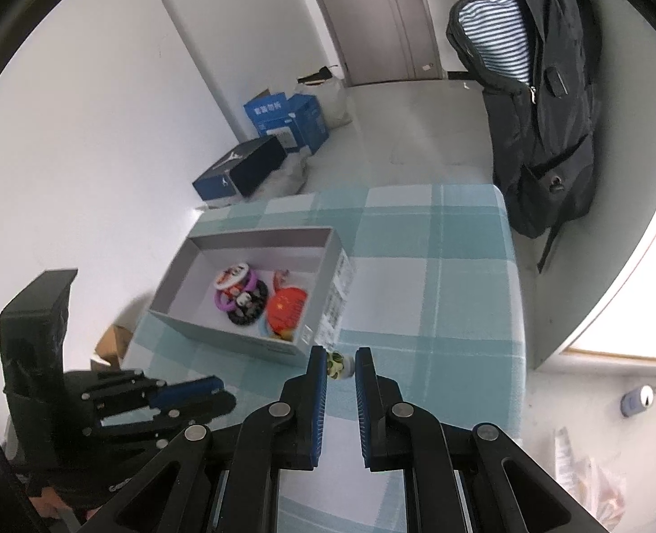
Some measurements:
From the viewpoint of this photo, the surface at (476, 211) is 24.8cm away.
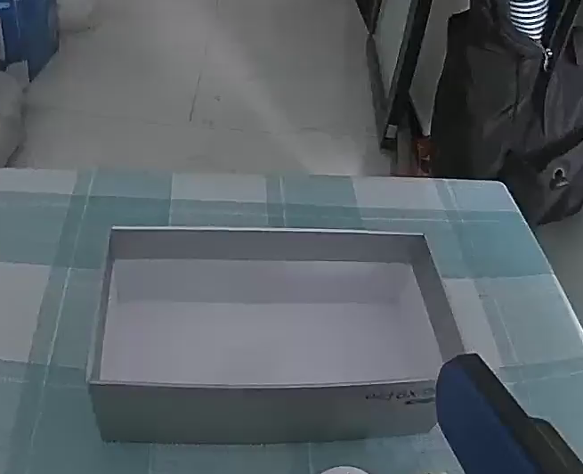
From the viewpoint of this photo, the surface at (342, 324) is 33.5cm away.
